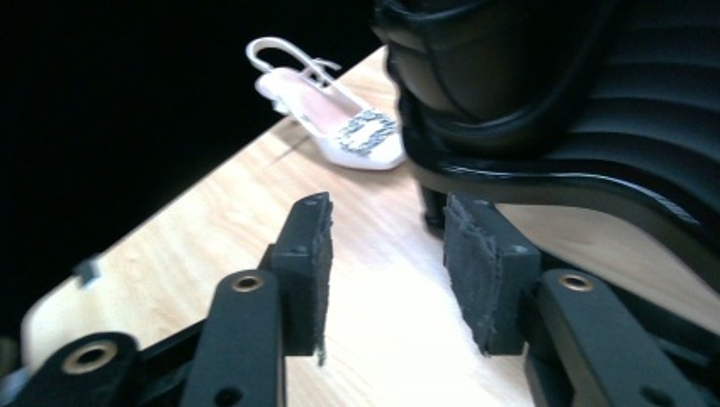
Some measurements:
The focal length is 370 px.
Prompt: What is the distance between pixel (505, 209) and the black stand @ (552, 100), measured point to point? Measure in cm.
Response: Roughly 13.9 centimeters.

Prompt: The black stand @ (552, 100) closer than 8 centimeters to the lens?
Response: No

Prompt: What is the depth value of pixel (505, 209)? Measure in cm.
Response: Pixel (505, 209) sits about 30.0 centimeters away.

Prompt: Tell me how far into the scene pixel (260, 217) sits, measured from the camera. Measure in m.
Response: Approximately 0.393 meters.

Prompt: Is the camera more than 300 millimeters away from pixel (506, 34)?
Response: No

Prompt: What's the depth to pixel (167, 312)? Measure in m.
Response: It's about 0.346 meters away.

